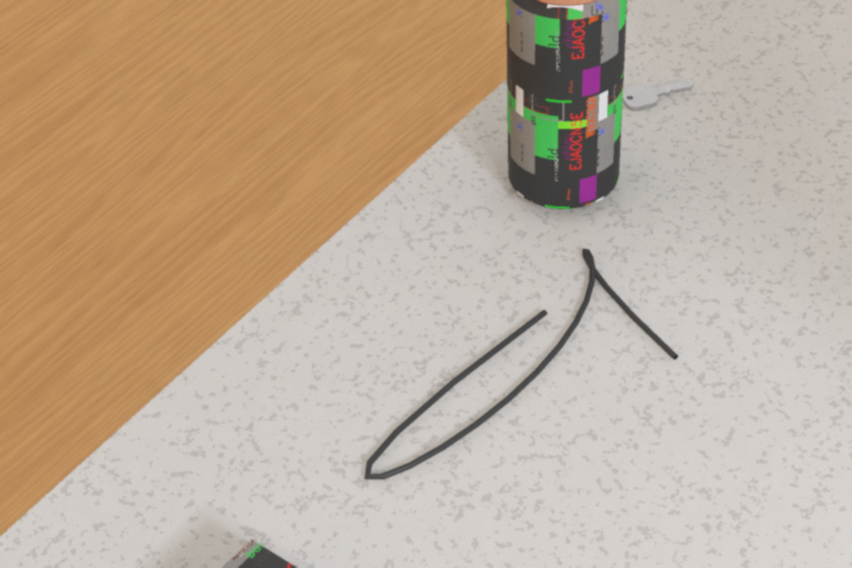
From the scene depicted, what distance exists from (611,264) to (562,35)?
0.129m

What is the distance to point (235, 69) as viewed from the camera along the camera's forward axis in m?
2.531

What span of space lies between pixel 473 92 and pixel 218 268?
49.4cm

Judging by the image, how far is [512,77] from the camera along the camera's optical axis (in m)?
0.892

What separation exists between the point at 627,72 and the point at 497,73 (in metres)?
1.480

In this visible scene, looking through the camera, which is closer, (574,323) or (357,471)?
(357,471)

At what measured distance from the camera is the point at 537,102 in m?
0.886

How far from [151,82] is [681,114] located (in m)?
1.629

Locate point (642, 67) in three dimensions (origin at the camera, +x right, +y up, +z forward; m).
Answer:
(0.131, 0.131, 1.031)

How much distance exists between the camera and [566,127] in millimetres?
891

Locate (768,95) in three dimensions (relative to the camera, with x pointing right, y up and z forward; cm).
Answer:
(20.2, 11.1, 100.6)

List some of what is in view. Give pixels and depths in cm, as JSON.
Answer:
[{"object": "key", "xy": [650, 96], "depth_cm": 100.4}]

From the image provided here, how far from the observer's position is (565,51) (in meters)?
0.858

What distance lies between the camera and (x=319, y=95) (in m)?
2.476

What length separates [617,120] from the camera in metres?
0.908

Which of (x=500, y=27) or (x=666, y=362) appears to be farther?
(x=500, y=27)

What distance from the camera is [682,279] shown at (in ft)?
2.933

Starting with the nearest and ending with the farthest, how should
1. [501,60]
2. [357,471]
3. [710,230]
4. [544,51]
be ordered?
[357,471] → [544,51] → [710,230] → [501,60]
